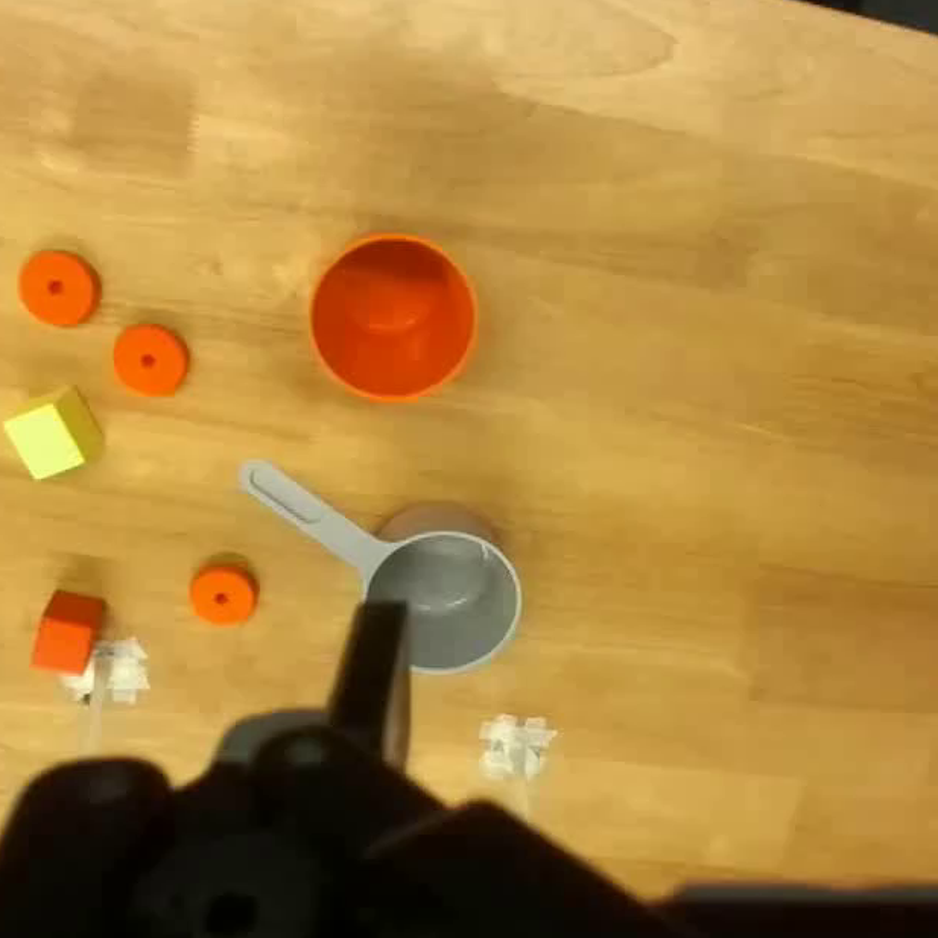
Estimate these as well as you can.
From the image, the width of the yellow cube is estimated at 4.0 centimetres.
